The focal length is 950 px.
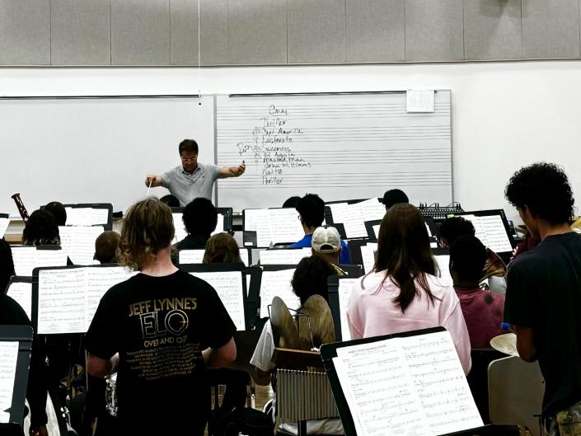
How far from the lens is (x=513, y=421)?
4490 millimetres

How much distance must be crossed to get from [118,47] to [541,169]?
8.50 m

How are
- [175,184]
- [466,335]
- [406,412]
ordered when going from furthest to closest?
[175,184], [466,335], [406,412]

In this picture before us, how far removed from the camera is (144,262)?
11.6 feet

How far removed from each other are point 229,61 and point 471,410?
8772mm

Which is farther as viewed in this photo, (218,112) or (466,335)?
(218,112)

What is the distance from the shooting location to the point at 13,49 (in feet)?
36.6

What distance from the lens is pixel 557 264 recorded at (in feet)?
11.2

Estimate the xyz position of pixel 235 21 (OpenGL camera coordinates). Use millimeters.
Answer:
(-675, 2376, -11459)

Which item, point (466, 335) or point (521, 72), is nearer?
point (466, 335)

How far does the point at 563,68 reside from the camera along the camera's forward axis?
1165 centimetres

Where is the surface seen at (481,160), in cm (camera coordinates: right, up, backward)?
(229, 70, -1164)

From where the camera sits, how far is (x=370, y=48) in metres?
11.5

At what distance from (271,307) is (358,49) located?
23.8ft

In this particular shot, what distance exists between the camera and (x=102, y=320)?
11.2ft

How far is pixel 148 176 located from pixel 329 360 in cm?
821

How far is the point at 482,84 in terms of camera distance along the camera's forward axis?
457 inches

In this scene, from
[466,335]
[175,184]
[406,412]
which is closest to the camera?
[406,412]

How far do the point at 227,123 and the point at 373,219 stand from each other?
362 centimetres

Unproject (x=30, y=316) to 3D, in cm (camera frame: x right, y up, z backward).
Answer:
(-142, -54, -513)

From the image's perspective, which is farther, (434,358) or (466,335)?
(466,335)

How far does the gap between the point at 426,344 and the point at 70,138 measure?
871 cm

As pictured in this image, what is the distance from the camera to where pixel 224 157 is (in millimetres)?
11392
